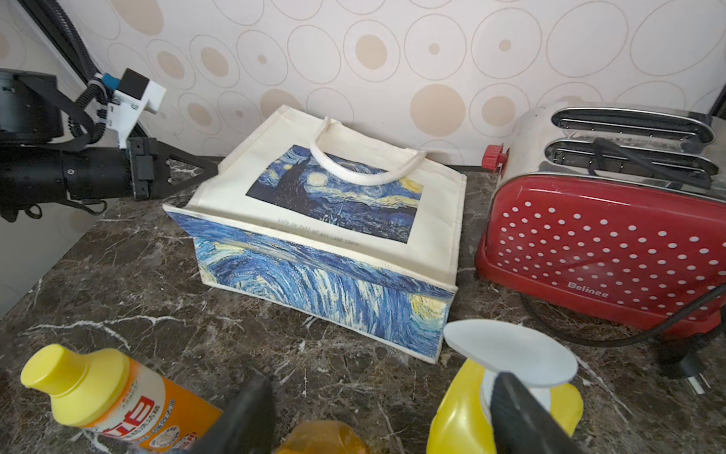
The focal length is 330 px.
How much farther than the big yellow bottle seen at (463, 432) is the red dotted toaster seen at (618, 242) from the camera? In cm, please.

12.6

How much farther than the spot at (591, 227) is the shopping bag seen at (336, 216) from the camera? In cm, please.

11.7

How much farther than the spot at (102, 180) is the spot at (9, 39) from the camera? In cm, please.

26.9

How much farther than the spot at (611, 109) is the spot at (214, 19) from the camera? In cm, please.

23.7

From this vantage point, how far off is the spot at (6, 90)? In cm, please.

31.1

